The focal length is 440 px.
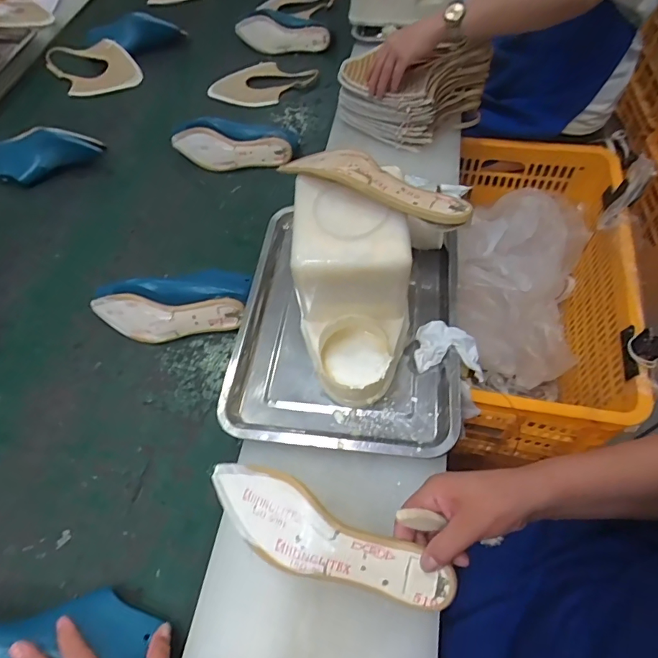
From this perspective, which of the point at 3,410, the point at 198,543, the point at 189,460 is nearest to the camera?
the point at 198,543

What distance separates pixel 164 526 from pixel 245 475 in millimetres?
191

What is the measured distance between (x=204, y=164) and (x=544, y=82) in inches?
27.01

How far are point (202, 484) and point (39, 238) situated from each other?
2.016 feet

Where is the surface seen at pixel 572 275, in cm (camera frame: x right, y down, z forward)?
(55.6, -12.2, 101.8)

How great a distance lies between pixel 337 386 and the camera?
526 mm

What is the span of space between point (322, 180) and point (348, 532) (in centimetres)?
36.5

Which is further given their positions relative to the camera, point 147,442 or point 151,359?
point 151,359

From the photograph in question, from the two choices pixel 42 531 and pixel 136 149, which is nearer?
pixel 42 531

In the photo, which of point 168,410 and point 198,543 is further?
point 168,410

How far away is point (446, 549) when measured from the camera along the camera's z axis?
0.379m

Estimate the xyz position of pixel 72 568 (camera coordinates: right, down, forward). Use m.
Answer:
(-0.305, 0.285, 0.530)

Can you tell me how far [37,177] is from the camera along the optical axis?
3.089 feet

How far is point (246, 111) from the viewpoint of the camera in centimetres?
105.3

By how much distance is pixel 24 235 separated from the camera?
2.841 ft

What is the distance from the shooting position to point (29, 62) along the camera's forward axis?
3.871 ft

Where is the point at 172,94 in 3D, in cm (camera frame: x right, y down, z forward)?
(-41.1, -61.4, 116.4)

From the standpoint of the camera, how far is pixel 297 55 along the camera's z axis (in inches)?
44.57

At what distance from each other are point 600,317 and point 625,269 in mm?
104

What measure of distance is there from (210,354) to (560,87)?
811 millimetres

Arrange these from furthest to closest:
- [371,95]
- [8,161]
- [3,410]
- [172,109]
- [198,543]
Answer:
[172,109] > [8,161] > [371,95] > [3,410] > [198,543]

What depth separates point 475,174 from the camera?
103.9cm

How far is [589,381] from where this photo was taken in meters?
0.829
